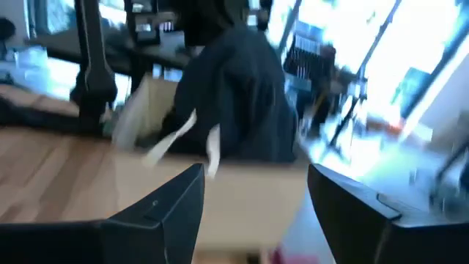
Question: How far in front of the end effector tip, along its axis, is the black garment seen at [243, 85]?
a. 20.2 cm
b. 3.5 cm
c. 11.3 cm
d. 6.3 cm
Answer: a.

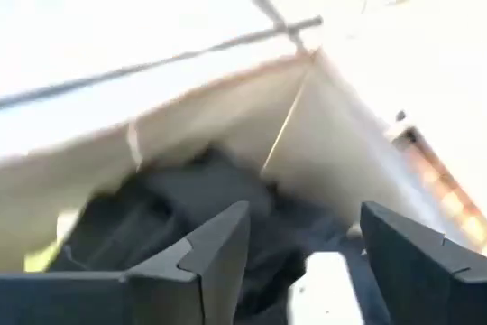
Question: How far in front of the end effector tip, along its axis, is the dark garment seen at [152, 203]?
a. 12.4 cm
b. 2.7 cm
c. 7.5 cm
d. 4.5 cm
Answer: c.

